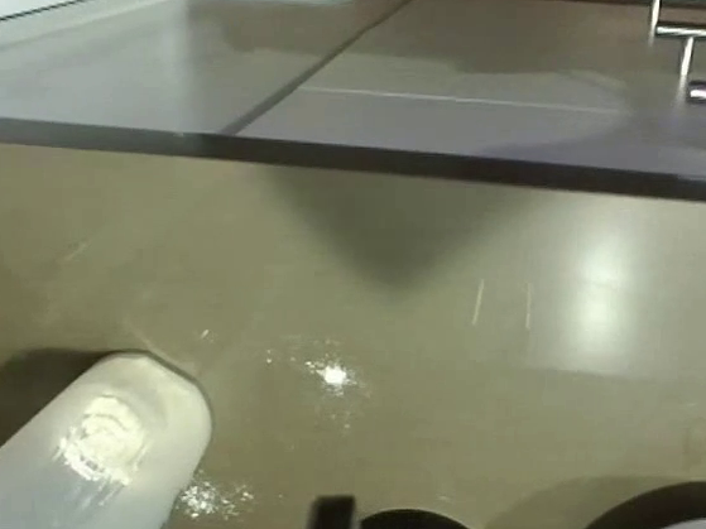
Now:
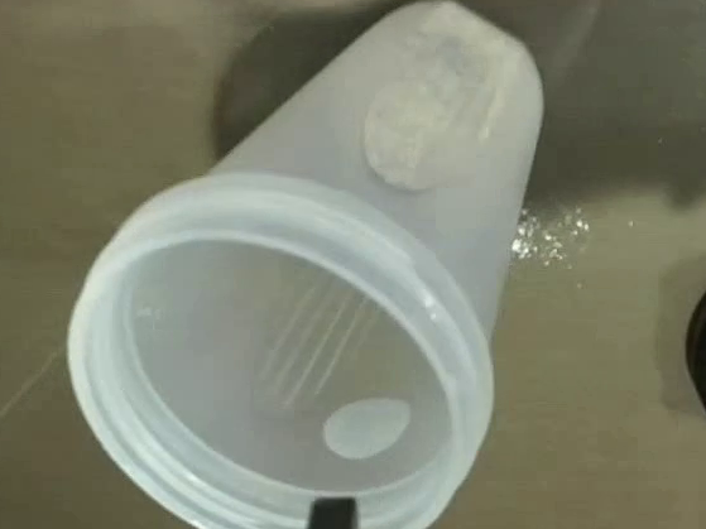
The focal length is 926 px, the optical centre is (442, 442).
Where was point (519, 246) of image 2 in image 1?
[205, 506]
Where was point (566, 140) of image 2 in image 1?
[231, 442]
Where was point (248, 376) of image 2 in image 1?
out of view
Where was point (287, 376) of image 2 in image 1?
out of view
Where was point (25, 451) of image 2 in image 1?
out of view
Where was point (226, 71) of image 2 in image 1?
out of view
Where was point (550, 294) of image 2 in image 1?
out of view
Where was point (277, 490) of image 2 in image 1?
out of view
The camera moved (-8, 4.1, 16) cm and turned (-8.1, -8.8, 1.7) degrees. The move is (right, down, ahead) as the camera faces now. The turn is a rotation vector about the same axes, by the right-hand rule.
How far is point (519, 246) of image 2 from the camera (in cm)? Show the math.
Same point in image 1: (205, 506)
Lens distortion: small
Without the rotation = (205, 506) rotated by (8.1, 8.8, -1.7) degrees = (352, 379)
Disparity in x = 352 - 519 = -167 px
Pixels from centre = 352 - 442 = -90 px
Depth = (focal length * move right - pixels from centre * move ahead) / disparity = (926 * (-8) - (-90) * 16) / (-167) = (-7408 - (-1440)) / (-167) = -5968 / (-167) = 35.7 cm
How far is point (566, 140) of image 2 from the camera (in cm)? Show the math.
Same point in image 1: (231, 442)
Lens distortion: small
Without the rotation = (231, 442) rotated by (8.1, 8.8, -1.7) degrees = (374, 316)
Disparity in x = 374 - 566 = -192 px
Pixels from centre = 374 - 442 = -68 px
Depth = (focal length * move right - pixels from centre * move ahead) / disparity = (926 * (-8) - (-68) * 16) / (-192) = (-7408 - (-1088)) / (-192) = -6320 / (-192) = 32.9 cm
